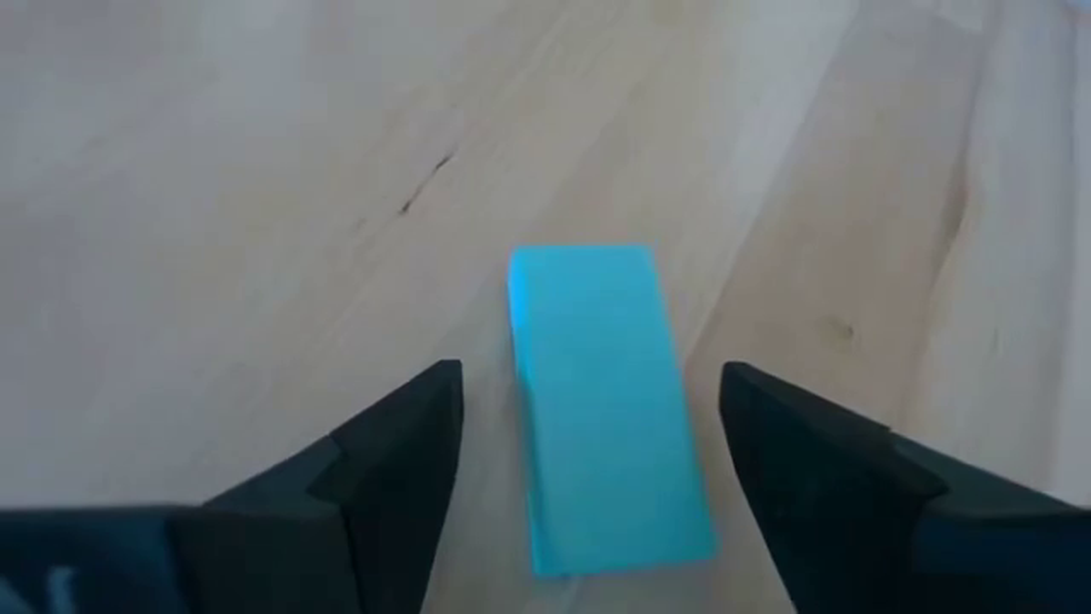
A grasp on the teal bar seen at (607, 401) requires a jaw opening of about 3 cm.
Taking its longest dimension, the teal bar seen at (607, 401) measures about 6 cm.
